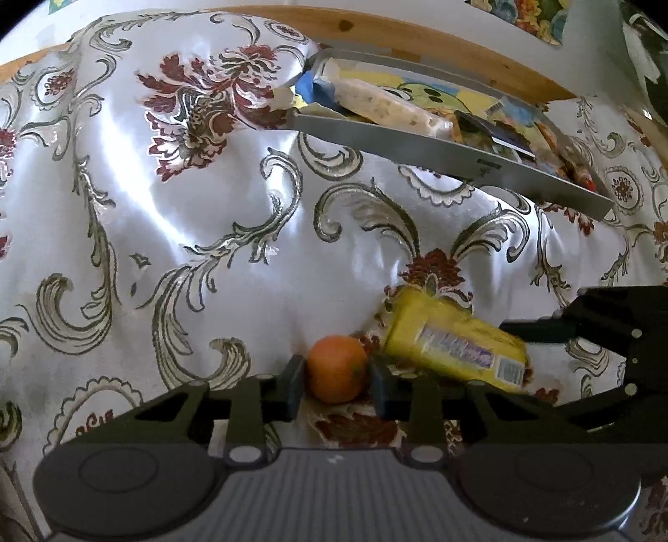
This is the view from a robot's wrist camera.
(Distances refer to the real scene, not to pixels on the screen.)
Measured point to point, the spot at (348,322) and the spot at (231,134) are 0.152 m apart.
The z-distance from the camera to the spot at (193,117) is 0.206 m.
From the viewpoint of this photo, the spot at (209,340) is 0.161 m away.
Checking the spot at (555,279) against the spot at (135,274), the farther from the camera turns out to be the spot at (555,279).
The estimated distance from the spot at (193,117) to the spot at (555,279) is 0.346 m.
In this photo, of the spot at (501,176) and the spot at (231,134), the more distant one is the spot at (501,176).
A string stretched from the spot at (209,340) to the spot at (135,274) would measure 0.059 m.
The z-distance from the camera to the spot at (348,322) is 0.191 m.
